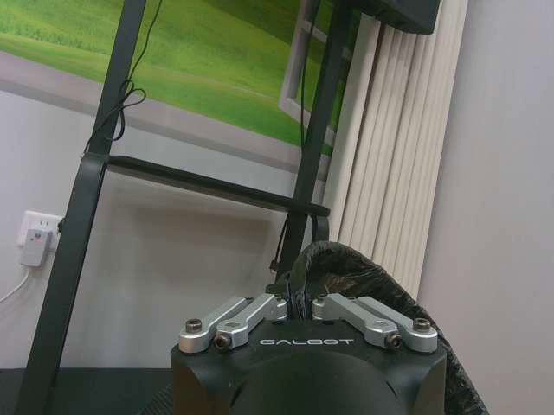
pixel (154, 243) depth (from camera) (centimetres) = 91.6
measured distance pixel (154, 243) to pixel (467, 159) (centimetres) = 97.4
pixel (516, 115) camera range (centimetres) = 96.2
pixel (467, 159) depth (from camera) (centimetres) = 107.0
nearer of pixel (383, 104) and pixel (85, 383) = pixel (85, 383)
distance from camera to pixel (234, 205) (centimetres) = 99.9
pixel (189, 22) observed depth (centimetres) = 91.4
